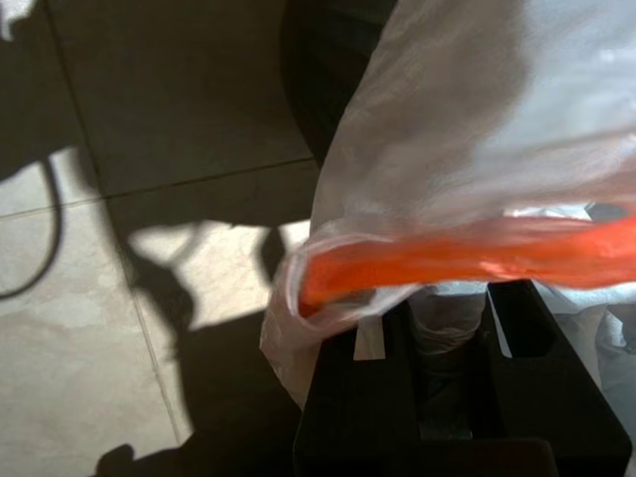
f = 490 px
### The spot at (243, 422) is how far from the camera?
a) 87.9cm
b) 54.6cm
b

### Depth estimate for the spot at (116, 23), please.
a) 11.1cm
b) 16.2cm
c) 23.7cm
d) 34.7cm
d

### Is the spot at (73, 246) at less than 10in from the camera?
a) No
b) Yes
a

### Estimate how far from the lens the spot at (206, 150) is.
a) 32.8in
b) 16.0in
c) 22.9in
b

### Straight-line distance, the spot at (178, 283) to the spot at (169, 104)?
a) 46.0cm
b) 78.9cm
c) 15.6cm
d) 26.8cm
c

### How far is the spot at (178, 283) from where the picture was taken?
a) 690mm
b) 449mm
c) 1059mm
b

